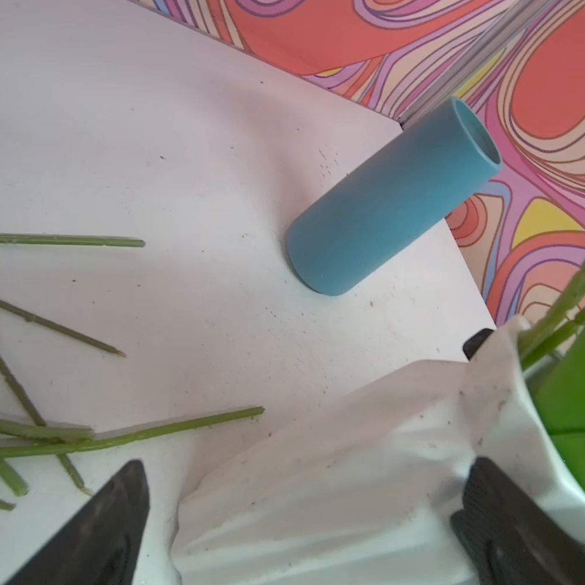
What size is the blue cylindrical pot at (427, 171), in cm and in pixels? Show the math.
Actual size ≈ 22.1 cm
Edges: (298, 276), (482, 126)
Size in the image = √((482 - 298)² + (276 - 126)²) = 237 px
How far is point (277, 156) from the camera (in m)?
0.512
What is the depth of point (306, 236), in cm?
41.4
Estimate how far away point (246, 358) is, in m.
0.345
